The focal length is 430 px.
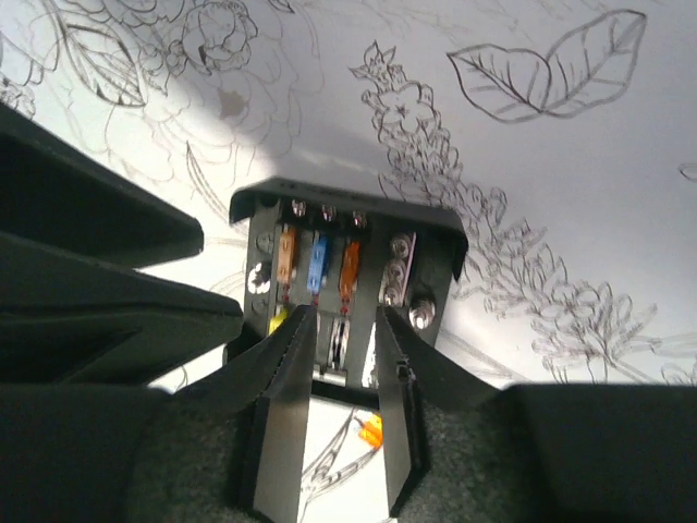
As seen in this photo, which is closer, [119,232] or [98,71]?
[119,232]

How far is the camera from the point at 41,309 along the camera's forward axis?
8.0 centimetres

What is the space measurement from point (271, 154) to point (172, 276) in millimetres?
82

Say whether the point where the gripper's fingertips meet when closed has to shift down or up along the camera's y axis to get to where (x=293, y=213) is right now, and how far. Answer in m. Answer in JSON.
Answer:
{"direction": "up", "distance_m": 0.037}

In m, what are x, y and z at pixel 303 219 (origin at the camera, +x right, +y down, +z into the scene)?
(-0.018, -0.017, 0.162)

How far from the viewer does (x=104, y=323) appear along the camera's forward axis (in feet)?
0.301

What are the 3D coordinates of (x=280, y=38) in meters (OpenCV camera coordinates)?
(-0.028, -0.089, 0.168)

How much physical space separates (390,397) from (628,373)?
5.51 inches

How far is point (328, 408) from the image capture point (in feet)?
0.732

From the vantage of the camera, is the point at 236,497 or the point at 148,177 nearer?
the point at 236,497

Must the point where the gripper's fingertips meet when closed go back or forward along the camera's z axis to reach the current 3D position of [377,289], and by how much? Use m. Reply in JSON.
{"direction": "forward", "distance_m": 0.019}

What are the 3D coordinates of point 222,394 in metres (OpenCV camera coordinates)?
(-0.022, 0.022, 0.071)

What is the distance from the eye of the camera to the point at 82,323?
8.8 cm

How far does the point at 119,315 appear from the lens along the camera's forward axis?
0.304 ft

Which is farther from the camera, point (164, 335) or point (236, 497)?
point (164, 335)

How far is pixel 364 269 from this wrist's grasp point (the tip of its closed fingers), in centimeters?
2.5

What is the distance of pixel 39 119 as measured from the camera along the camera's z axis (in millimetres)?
198

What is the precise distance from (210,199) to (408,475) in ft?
0.516

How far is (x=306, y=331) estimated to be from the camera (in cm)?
12.4

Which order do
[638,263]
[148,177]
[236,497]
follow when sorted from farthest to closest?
[148,177]
[638,263]
[236,497]

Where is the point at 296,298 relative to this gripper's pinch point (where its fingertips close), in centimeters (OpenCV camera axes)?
(-1.7, -0.4, 2.5)

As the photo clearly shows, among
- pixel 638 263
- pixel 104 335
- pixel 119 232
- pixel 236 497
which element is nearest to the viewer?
pixel 236 497

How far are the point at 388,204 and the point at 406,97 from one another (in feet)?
0.140

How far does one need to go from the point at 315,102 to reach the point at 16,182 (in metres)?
0.109

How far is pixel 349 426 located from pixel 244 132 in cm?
15.5

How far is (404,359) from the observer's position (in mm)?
95

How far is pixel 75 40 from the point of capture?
182 millimetres
